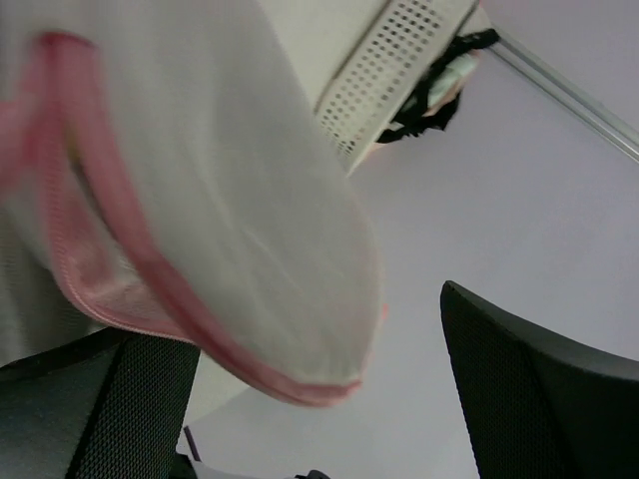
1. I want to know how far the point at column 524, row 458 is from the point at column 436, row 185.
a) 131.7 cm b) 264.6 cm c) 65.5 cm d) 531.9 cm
c
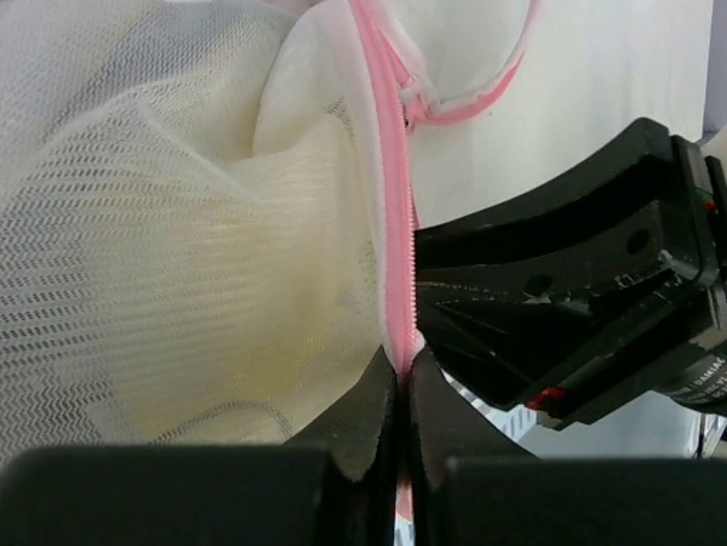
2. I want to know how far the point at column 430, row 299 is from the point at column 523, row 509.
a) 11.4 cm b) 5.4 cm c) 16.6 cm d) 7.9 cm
c
